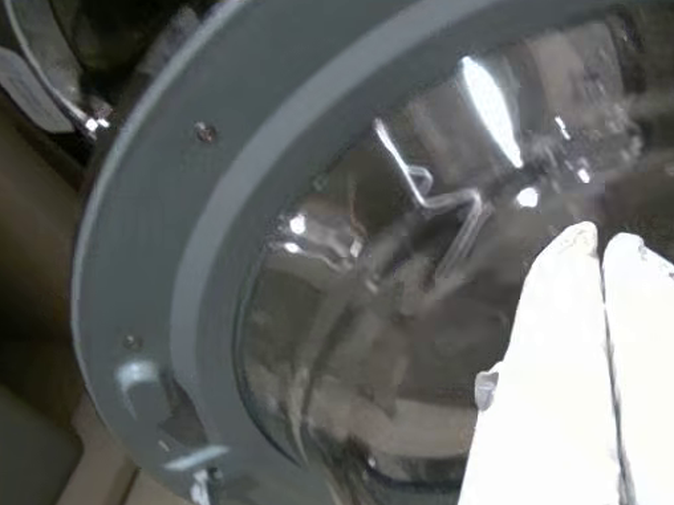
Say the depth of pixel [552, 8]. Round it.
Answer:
Maybe 33 centimetres.
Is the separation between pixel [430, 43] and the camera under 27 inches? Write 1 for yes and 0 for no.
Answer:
1
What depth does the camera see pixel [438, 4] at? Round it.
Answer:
Its depth is about 32 centimetres.
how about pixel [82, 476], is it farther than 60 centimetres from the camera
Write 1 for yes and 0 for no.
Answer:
1
